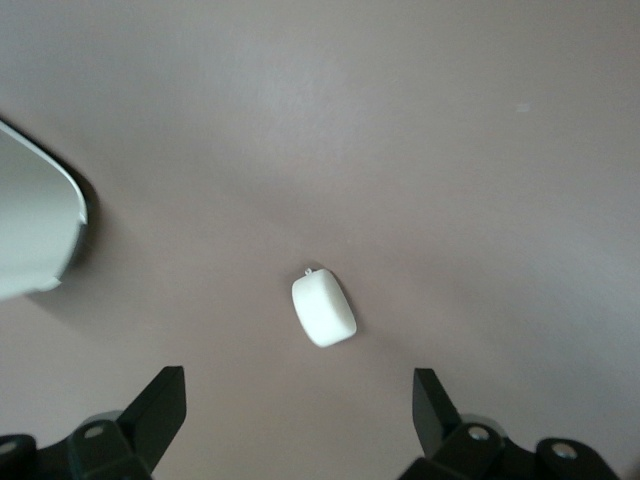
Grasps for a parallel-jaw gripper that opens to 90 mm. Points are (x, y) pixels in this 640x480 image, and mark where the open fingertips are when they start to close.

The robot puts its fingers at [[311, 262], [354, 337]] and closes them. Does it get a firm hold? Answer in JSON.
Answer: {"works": true}

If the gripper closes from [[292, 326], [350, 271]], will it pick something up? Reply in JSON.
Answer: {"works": true}

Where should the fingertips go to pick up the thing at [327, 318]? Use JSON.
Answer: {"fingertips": [[303, 266], [346, 342]]}

